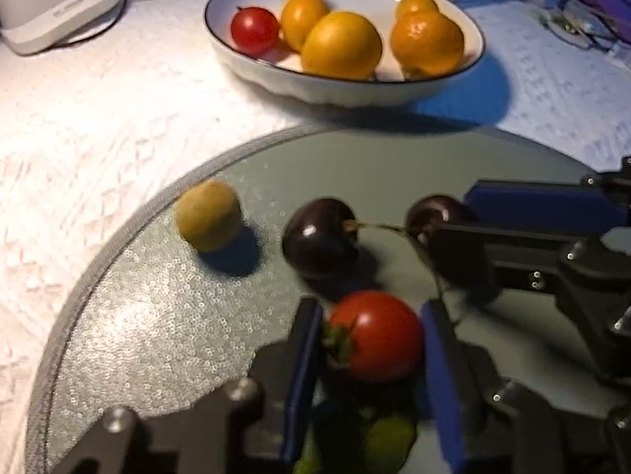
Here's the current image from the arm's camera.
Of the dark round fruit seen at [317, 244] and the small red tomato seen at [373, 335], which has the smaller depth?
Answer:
The small red tomato, I think.
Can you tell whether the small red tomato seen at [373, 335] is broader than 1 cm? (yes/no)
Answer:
Yes
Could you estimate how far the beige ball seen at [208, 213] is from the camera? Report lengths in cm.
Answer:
The camera is 12.9 cm from the beige ball seen at [208, 213].
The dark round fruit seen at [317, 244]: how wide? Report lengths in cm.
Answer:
Close to 2.4 cm.
